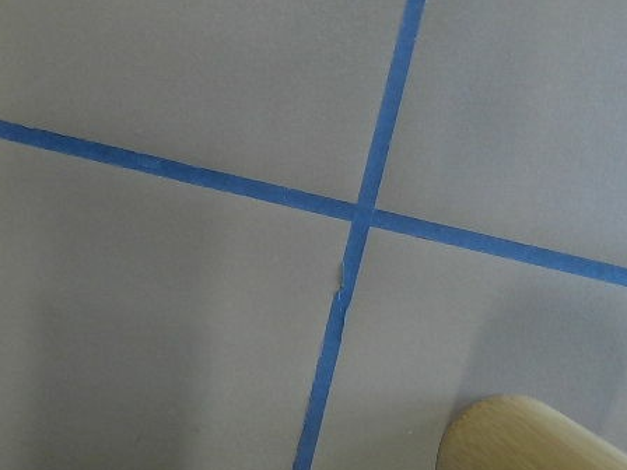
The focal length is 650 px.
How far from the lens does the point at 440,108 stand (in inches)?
14.31

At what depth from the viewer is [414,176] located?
363mm

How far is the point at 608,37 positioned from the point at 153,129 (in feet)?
0.844

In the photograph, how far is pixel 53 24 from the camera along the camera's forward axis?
35.1 cm

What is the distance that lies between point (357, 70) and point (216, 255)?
12.9 cm

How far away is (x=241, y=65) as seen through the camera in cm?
35.7

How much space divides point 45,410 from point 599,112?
13.81 inches

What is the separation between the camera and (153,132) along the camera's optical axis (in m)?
0.355

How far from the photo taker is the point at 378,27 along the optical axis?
1.183 feet

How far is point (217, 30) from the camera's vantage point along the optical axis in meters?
0.356

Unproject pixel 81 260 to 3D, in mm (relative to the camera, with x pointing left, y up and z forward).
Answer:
(128, -14, 354)

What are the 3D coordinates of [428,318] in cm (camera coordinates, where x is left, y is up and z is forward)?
(-6.5, -4.7, 36.5)

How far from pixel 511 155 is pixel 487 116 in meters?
0.026

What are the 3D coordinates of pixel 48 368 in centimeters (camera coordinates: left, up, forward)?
(14.7, -7.4, 35.3)

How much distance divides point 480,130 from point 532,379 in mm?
144

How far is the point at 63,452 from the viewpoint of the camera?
0.354m

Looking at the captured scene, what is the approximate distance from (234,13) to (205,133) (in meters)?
0.067

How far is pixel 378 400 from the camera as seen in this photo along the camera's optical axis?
0.364 metres
